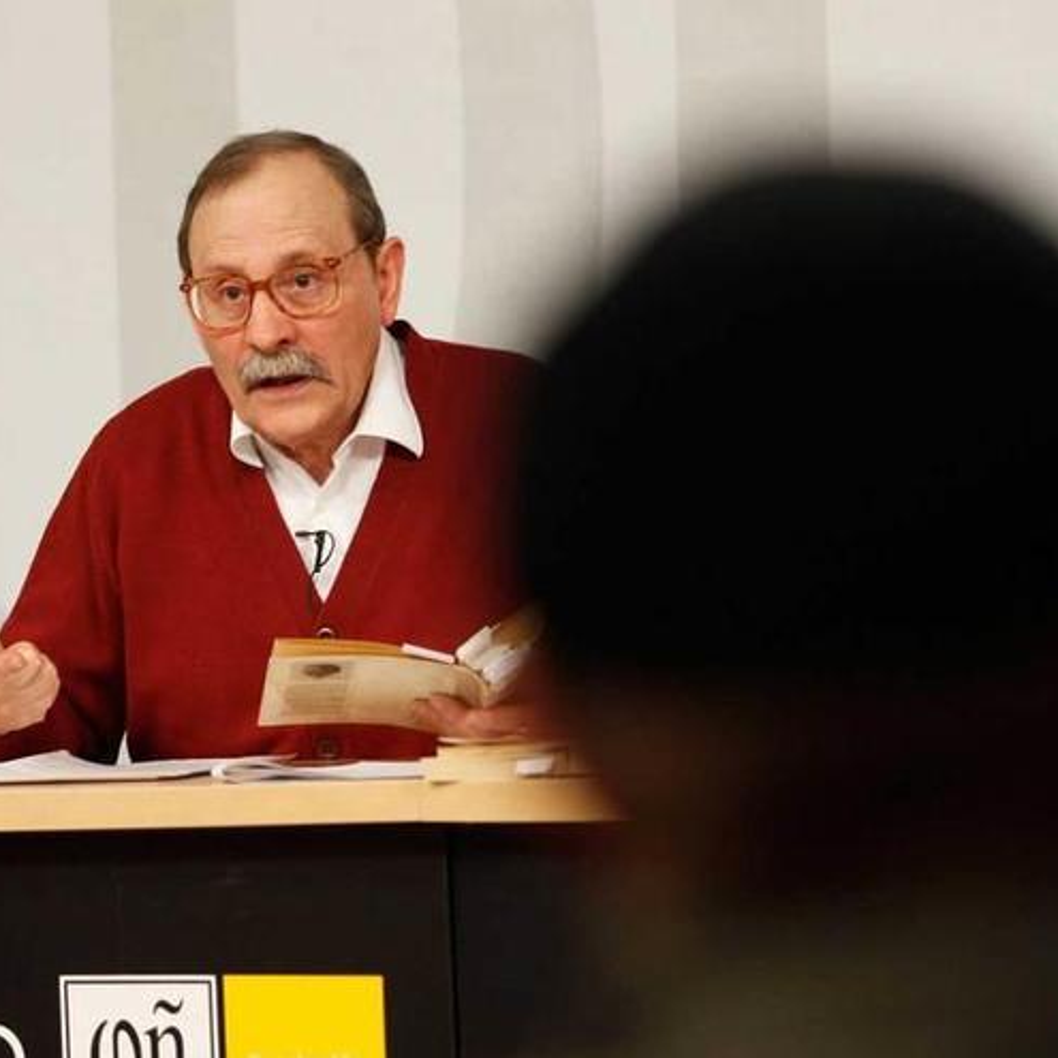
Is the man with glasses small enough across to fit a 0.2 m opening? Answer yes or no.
No.
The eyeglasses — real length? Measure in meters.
0.14 m.
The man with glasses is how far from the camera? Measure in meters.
2.30 m.
